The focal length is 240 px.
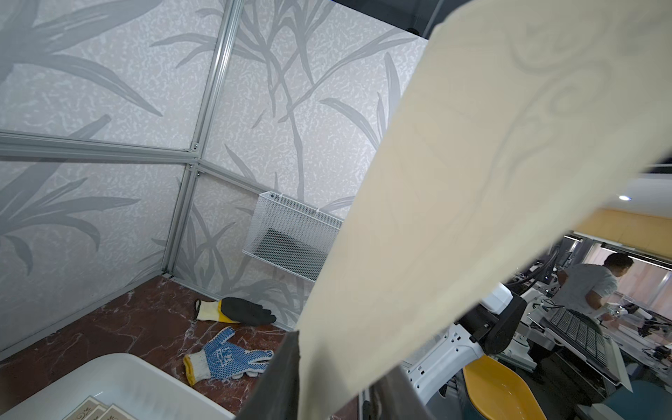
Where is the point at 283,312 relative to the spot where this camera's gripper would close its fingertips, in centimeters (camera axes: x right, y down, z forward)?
(-18.6, 30.3, 76.4)

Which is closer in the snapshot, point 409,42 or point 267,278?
point 409,42

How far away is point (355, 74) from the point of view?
0.729 meters

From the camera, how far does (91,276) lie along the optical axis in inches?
23.45

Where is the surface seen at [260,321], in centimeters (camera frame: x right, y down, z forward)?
(-23.0, 32.9, 73.3)

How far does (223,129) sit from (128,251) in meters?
0.440

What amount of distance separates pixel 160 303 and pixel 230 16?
2.687 feet

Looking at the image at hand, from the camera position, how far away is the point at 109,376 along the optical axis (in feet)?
1.448

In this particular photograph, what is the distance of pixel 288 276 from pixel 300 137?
0.455m

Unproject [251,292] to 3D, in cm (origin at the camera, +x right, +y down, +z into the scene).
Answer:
(-30.4, 28.7, 86.1)

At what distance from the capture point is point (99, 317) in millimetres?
572

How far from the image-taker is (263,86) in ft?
2.475

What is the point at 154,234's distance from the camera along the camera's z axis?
74.9cm

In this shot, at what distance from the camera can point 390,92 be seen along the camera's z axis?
730mm

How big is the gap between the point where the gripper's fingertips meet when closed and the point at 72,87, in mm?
634

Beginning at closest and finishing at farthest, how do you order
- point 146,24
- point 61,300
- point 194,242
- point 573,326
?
point 146,24
point 61,300
point 573,326
point 194,242

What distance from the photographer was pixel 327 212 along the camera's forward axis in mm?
802

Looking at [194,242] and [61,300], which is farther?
[194,242]

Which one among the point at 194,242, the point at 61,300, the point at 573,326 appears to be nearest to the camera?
the point at 61,300

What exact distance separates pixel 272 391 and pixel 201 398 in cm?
51.1

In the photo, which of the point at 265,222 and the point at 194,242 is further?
the point at 194,242

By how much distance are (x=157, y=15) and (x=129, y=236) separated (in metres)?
0.530

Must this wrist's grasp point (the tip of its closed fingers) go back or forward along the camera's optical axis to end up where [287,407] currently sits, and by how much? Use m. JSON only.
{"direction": "back", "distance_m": 0.028}

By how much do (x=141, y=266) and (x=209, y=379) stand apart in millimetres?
430

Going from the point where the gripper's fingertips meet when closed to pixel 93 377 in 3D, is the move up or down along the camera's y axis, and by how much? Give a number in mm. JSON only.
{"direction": "down", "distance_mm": 235}

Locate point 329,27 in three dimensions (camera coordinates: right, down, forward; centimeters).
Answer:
(-1.6, -51.6, 71.3)

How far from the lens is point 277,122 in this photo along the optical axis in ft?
2.522
